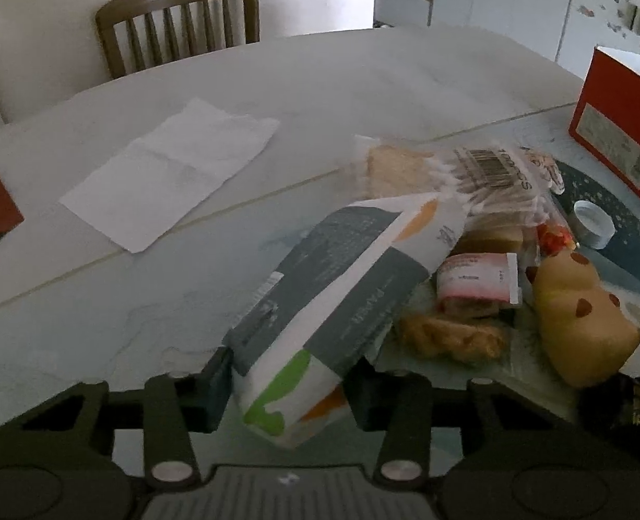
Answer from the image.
Between pixel (x=45, y=85) and pixel (x=222, y=172), the more distant from the lens is pixel (x=45, y=85).
Weighing pixel (x=186, y=121) against pixel (x=424, y=182) for camera distance, the nearer is pixel (x=424, y=182).
In this image, the depth of pixel (x=166, y=425) is roughly 73 millimeters.
Pixel (x=315, y=76) has a depth from the camera of 397 millimeters.
Measured from the camera, pixel (x=304, y=93) is 368 millimeters away.
